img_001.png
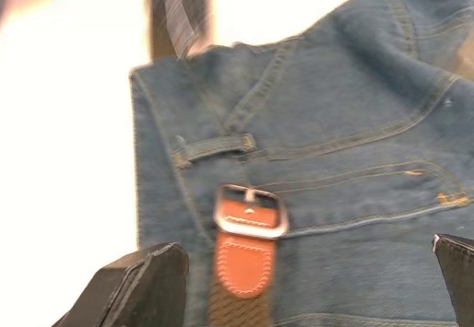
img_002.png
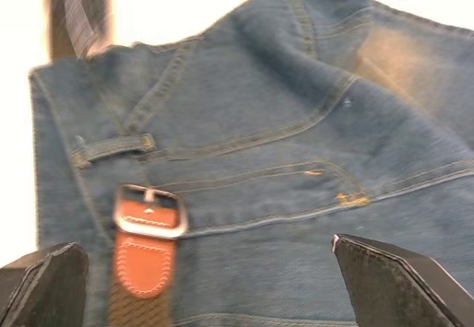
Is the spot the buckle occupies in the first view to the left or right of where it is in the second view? right
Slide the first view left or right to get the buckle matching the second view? left
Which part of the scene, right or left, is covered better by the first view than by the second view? left
